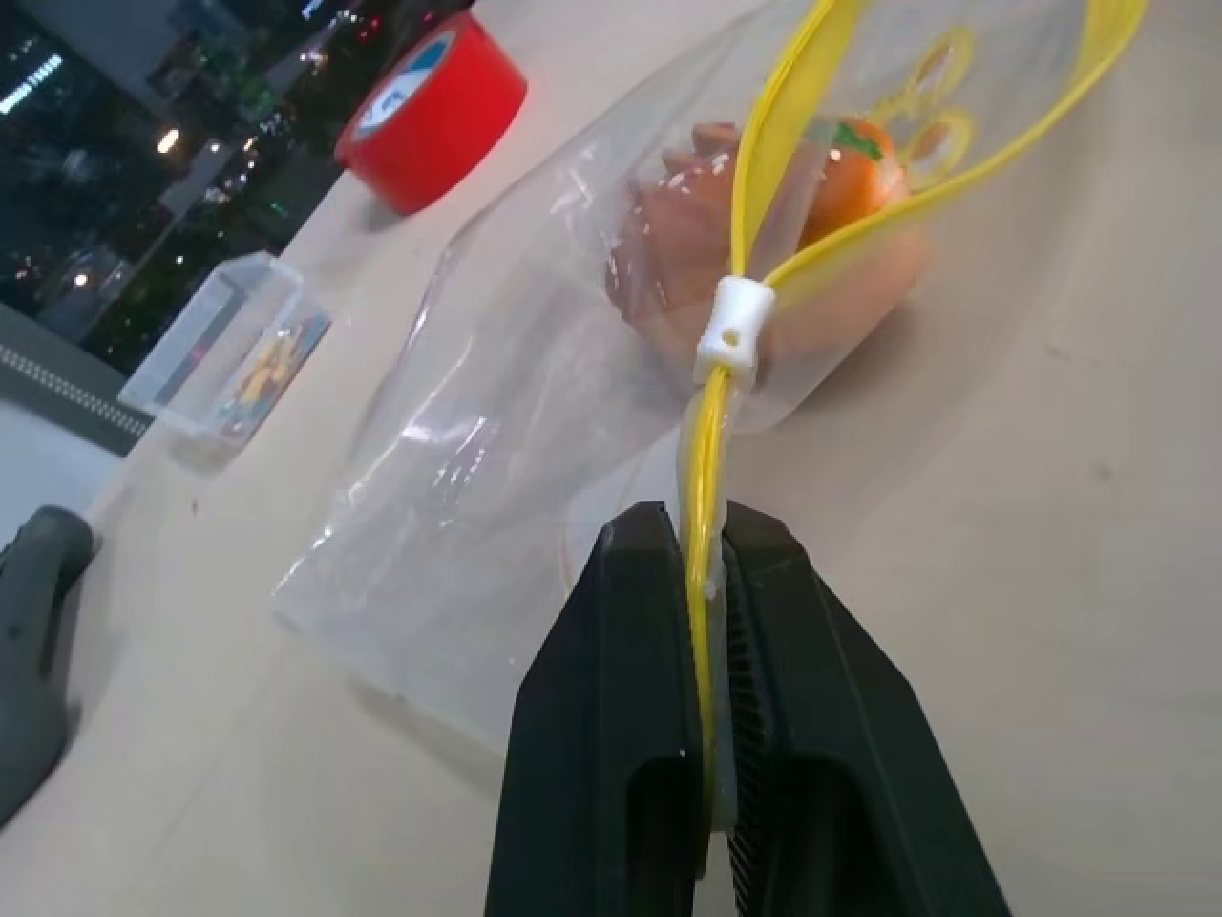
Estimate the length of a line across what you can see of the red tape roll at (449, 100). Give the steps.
Real span ~ 10.2 cm
Endpoints: (366, 184), (500, 50)
Span in the image = sqrt((500 - 366)**2 + (184 - 50)**2) = 190 px
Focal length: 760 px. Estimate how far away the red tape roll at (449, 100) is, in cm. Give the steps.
Distance = focal length * real span / span in the image = 760 * 10.2 / 190 = 40.8 cm
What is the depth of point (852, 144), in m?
0.13
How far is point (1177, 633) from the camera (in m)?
0.09
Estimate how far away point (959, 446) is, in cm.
12.9
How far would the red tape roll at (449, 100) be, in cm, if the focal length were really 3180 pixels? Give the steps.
Distance = focal length * real span / span in the image = 3180 * 10.2 / 190 = 170.7 cm
